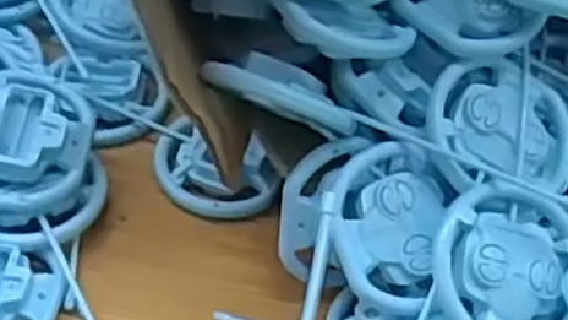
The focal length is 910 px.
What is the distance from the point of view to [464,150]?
554 mm

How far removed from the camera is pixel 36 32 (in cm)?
79.5

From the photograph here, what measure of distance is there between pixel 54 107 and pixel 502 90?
12.10 inches

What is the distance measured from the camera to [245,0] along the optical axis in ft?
2.003

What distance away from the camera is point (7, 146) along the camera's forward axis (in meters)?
0.623

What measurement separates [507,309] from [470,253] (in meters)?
0.038

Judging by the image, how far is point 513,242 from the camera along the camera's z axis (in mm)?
529

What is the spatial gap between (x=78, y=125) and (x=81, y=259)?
9.2 centimetres

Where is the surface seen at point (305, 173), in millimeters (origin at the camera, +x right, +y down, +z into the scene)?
(14, 9, 592)

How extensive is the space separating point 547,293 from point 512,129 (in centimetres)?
10.5

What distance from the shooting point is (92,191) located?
65.7cm

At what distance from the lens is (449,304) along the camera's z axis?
51.3 centimetres

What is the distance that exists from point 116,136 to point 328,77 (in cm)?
19.8

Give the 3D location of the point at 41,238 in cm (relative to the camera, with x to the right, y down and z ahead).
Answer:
(-16.0, 5.2, 62.3)

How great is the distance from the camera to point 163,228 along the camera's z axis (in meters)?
0.666

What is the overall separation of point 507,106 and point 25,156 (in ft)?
1.041

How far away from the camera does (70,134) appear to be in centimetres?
63.9

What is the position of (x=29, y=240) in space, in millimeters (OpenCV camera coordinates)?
(-167, 53, 621)
